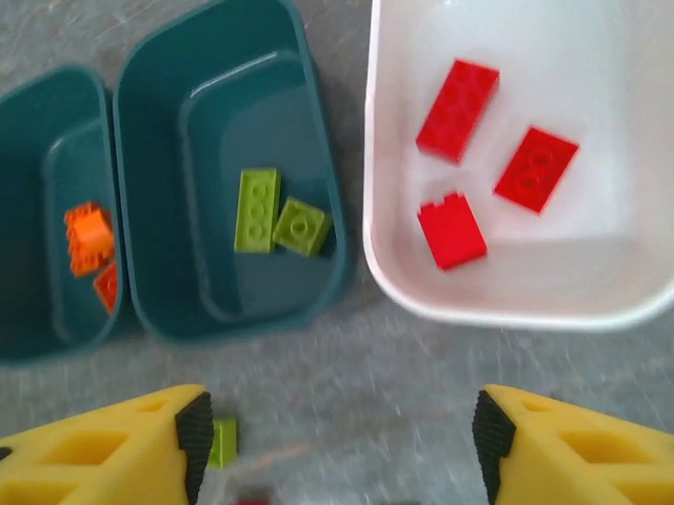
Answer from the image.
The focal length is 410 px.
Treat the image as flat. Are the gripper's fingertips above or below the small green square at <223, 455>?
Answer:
above
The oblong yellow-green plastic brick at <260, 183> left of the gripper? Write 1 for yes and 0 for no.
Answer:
1
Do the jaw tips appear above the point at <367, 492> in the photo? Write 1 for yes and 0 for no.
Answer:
1
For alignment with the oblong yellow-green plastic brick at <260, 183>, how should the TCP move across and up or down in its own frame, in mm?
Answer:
64mm left, 22mm down
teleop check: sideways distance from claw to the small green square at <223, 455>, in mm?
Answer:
87mm left
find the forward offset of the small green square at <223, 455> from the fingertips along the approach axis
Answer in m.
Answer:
0.136m
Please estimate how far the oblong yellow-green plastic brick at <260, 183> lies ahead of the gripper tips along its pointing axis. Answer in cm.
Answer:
24.4cm
